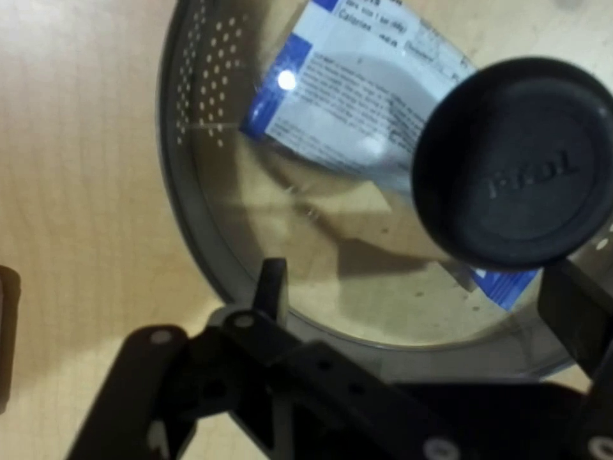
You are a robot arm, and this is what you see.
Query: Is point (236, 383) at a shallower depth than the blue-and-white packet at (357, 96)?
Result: yes
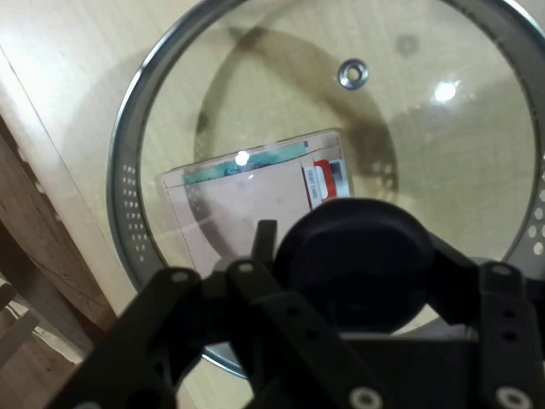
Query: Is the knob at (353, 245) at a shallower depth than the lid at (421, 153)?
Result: yes
